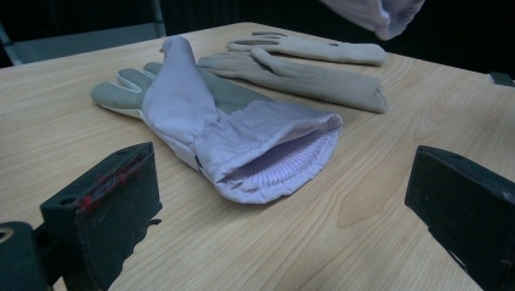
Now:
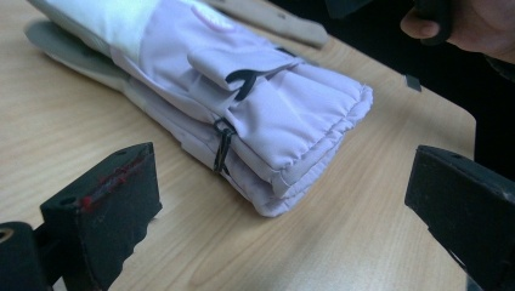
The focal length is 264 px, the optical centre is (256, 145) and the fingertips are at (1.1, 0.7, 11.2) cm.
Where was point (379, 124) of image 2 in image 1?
[465, 127]
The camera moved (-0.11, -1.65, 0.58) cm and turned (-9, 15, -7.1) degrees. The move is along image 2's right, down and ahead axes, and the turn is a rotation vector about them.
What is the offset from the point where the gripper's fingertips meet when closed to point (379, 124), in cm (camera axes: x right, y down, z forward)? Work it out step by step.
In image 1: (465, 127)
Lens distortion: small
Without the rotation = (465, 127) rotated by (9, -15, 7.1) degrees = (375, 109)
Shift in y = 109 - 124 = -15 px
Pixels from centre = 109 - 145 = -36 px
Depth = (focal length · move down - pixels from centre · move ahead) / shift = (264 · (-1.65) - (-36) · 0.58) / (-15) = (-435.6 - (-20.88)) / (-15) = -414.72 / (-15) = 27.6 cm
Right of the camera = (x - centre x) · depth / focal length = (379 - 256) · 27.6 / 264 = 12.9 cm
Down from the camera = (y - centre y) · depth / focal length = (124 - 145) · 27.6 / 264 = -2.2 cm
From the fingertips = (right, down, depth) - fingertips = (12.9, -2.2, 27.6) - (1.1, 0.7, 11.2) = (11.8, -2.9, 16.4) cm
If I closed now, would that point be between the fingertips? no
